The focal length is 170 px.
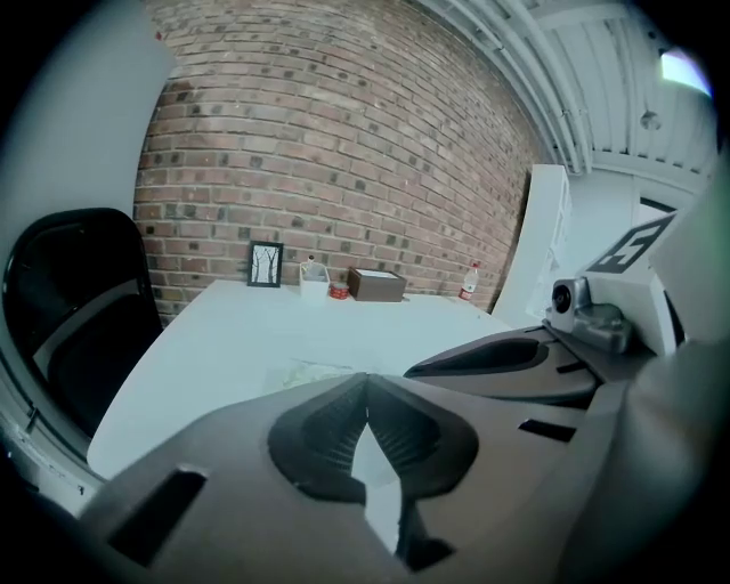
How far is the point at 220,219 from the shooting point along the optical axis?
412 mm

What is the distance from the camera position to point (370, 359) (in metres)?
0.318

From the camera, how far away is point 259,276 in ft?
1.622

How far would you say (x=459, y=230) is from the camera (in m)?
0.783

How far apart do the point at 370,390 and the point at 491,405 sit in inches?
2.63

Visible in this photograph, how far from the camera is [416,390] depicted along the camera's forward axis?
7.5cm

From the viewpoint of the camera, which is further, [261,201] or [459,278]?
[459,278]

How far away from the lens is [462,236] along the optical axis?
0.807 meters

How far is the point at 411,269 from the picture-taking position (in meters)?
0.759

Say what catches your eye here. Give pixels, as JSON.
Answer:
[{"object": "pack", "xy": [306, 371]}]

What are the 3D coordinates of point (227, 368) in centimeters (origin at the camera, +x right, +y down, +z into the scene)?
(-21.0, 12.1, 20.9)

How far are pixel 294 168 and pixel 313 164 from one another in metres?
0.058

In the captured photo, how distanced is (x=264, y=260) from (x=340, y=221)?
28.3 centimetres

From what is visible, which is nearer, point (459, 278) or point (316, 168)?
point (316, 168)

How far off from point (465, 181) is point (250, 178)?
2.947 ft

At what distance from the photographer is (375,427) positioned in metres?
0.089

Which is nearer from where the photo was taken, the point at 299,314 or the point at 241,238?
the point at 299,314

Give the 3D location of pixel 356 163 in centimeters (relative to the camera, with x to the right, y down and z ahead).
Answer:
(-2.8, -42.6, 50.3)
